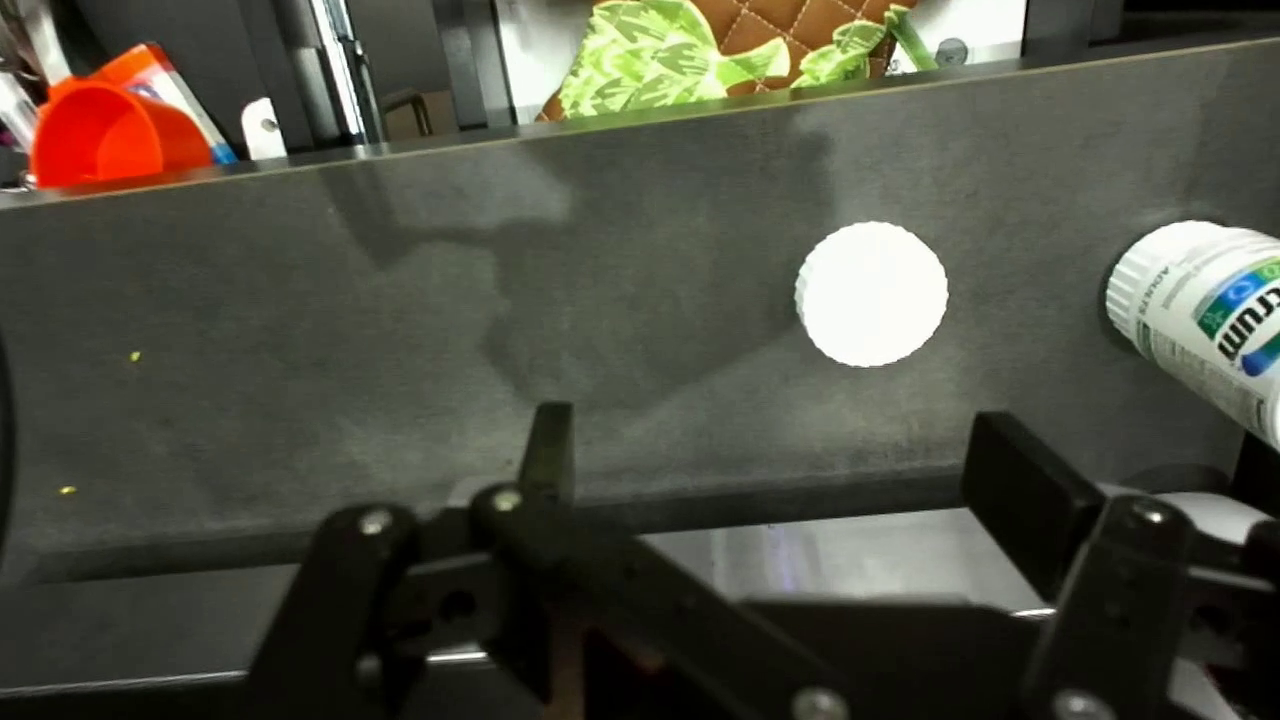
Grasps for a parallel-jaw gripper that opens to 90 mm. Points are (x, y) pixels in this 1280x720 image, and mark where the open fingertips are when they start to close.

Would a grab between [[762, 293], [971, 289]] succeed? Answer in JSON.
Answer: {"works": true}

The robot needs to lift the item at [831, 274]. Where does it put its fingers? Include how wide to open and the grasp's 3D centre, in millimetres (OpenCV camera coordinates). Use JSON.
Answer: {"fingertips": [[788, 352], [957, 233]], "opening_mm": 74, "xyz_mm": [86, -25, 276]}

